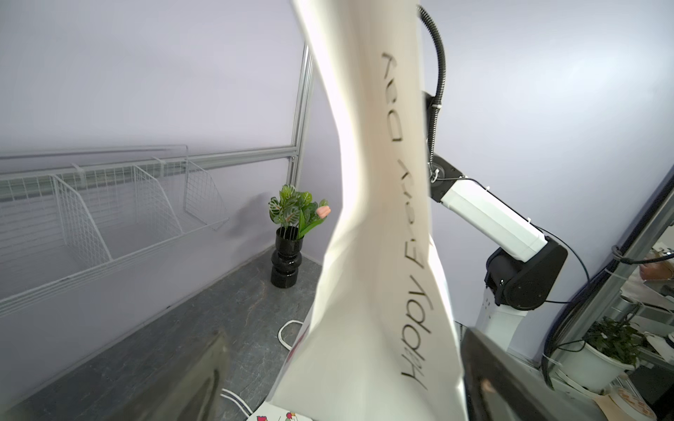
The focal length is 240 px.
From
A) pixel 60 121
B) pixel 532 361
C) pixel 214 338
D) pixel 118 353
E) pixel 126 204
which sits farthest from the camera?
pixel 532 361

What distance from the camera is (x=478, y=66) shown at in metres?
0.643

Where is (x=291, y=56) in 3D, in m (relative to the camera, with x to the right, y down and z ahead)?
(-0.160, -0.467, 0.779)

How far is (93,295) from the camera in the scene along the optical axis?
496 millimetres

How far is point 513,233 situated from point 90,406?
0.808 meters

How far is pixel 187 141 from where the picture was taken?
0.565 metres

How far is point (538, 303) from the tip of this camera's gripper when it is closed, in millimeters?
457

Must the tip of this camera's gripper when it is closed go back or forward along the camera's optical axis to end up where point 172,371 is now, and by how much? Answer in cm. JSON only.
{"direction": "back", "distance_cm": 2.4}

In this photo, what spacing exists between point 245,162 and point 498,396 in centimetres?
78.2

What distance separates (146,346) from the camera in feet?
1.807

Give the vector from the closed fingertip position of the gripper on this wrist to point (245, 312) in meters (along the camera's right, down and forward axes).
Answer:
(-0.275, 0.235, 0.594)

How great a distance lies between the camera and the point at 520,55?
602mm

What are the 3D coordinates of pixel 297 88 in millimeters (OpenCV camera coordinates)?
(-152, -405, 859)

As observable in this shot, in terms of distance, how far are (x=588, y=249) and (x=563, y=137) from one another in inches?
11.50

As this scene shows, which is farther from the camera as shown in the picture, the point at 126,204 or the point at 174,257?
the point at 174,257

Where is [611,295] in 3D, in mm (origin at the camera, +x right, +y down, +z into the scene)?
(712, 217, 618)

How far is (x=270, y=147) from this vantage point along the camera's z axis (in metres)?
0.822

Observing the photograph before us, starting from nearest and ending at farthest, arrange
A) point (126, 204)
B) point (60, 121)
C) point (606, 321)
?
point (60, 121), point (126, 204), point (606, 321)

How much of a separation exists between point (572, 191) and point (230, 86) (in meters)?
0.932

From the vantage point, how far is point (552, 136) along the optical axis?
0.610m

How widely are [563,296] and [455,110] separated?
0.598m

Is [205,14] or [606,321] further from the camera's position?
[606,321]

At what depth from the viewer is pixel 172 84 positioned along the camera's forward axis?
0.500m

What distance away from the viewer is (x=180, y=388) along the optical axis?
2.65 inches

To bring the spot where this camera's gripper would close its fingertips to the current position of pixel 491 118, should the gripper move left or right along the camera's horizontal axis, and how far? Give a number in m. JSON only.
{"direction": "right", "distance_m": 0.420}

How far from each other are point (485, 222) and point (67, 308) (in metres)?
0.792

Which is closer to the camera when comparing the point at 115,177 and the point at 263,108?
the point at 115,177
